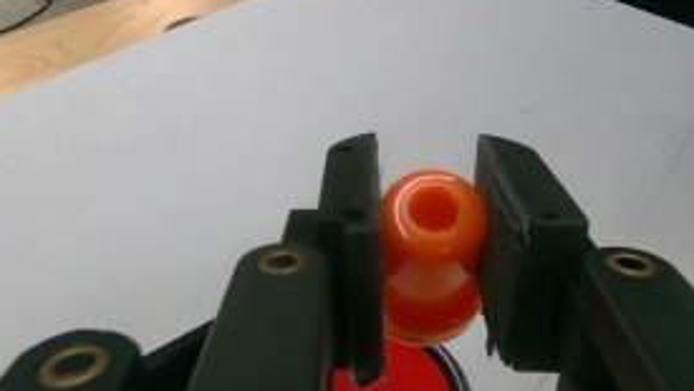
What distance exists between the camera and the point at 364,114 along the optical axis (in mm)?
307

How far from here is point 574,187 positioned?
0.271 meters

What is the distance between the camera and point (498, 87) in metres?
0.336

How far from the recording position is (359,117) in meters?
0.305

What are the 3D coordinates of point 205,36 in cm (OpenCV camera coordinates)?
(-8.7, -9.8, 35.7)

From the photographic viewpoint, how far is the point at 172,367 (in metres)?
0.072

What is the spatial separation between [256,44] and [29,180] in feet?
0.514

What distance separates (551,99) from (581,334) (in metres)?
0.283

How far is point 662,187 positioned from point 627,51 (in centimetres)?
14.8

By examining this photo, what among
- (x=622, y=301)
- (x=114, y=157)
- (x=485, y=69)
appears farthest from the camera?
(x=485, y=69)

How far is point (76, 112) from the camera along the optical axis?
11.59 inches

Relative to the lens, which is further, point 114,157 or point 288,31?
point 288,31

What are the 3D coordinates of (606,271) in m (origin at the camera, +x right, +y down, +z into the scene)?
(0.035, 0.010, 0.070)

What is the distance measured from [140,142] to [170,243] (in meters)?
0.071

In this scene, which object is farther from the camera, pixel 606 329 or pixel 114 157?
pixel 114 157

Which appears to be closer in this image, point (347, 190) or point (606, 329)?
point (606, 329)

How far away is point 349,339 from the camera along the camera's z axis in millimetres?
81

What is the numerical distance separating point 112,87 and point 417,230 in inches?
10.42

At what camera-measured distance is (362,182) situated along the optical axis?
0.088 m

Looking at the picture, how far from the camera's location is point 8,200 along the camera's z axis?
0.811ft

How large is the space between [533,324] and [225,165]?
211 millimetres

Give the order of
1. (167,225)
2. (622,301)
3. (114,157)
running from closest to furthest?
1. (622,301)
2. (167,225)
3. (114,157)

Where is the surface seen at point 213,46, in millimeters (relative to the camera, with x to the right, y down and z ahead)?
(-81, -90, 349)
